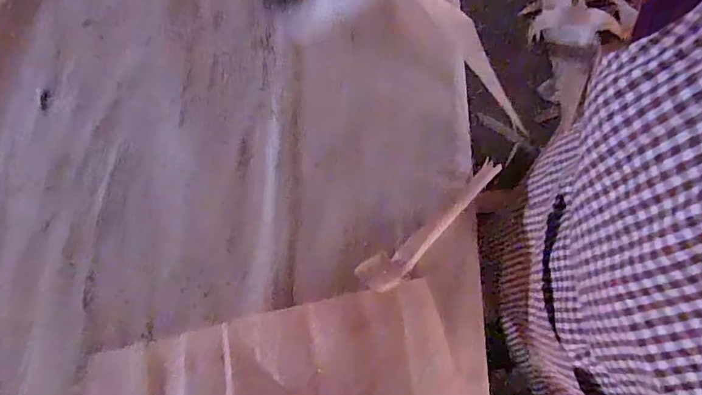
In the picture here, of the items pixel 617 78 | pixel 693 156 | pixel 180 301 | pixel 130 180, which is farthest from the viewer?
pixel 130 180

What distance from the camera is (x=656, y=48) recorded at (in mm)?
225

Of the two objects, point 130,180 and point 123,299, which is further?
point 130,180

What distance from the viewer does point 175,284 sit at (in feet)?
1.67

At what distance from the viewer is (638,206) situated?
0.24 metres

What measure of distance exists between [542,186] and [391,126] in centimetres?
18.6

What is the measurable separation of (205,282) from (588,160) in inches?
15.01

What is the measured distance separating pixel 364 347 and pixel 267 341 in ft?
0.31

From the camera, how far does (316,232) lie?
1.743 ft

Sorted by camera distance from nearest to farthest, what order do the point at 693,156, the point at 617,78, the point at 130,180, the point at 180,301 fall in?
the point at 693,156 < the point at 617,78 < the point at 180,301 < the point at 130,180

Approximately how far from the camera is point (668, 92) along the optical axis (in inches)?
8.53

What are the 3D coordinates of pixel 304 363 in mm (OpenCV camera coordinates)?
(-44, 157, 465)

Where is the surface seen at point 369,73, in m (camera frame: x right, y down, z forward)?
(0.023, -0.153, 0.599)

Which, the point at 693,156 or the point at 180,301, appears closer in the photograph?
the point at 693,156

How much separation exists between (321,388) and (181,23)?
489mm

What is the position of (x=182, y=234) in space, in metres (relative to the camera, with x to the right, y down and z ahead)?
(-0.184, 0.040, 0.534)

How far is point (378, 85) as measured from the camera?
1.968 ft

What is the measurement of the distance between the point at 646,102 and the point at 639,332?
4.77 inches

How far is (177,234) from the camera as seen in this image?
1.754ft

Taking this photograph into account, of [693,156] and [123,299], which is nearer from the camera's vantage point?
[693,156]

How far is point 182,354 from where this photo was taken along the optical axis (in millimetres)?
472

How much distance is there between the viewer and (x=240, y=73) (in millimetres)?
602

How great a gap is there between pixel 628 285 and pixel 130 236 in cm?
47.7
